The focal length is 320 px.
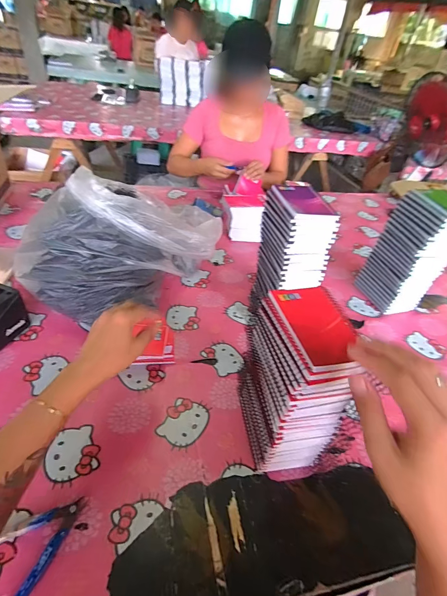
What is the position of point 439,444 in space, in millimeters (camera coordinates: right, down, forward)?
(153, 104, 230)

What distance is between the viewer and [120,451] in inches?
19.34

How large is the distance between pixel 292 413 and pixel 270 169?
1227 millimetres

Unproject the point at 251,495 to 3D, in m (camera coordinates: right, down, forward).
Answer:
(0.041, 0.285, 0.466)

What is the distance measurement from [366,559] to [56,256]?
68.2 cm

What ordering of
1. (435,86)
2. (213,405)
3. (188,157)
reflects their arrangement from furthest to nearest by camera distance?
(435,86) > (188,157) > (213,405)

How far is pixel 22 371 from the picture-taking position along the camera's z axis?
578 mm

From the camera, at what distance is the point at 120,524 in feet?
1.387

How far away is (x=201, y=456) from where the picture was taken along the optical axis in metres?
0.499

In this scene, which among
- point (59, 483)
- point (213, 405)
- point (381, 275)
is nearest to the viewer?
point (59, 483)

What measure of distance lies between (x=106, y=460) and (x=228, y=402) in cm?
21.4

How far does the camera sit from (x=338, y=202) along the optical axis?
1.440 m

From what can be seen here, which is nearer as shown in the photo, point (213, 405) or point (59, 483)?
point (59, 483)

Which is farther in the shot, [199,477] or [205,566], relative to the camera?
[199,477]

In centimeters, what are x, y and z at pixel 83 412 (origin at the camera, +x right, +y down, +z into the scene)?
(-22.9, 18.7, 52.8)

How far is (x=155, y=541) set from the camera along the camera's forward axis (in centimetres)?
41.3

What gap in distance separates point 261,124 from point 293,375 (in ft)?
3.849

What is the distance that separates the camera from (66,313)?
640 millimetres

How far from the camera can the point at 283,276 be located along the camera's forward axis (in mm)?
613

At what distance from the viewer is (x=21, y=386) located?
1.826 ft

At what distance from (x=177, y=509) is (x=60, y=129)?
219.0 cm

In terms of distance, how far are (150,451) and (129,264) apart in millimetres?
360
